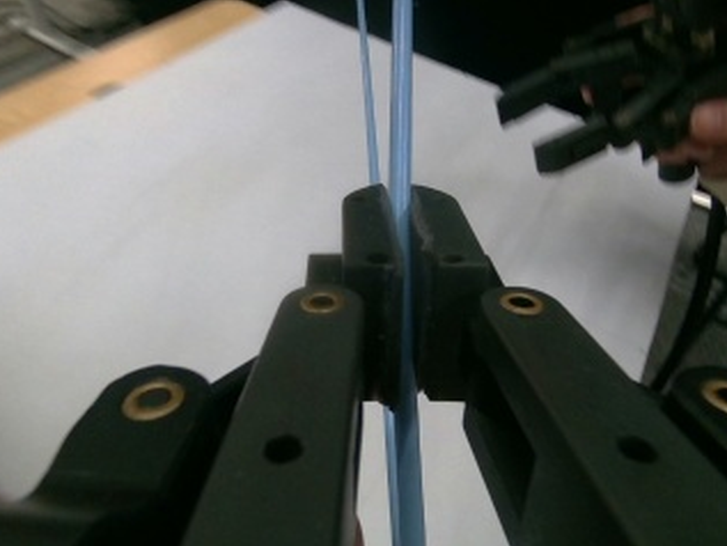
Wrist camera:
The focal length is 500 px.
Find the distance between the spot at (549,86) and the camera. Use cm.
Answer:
Approximately 31.7 cm.
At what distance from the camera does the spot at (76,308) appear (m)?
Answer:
Approximately 0.306 m.
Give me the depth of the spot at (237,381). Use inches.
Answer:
Approximately 2.9 in.
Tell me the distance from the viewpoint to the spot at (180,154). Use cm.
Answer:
Approximately 41.1 cm.
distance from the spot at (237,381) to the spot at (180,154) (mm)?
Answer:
Approximately 381 mm.
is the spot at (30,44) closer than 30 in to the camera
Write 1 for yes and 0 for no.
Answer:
0
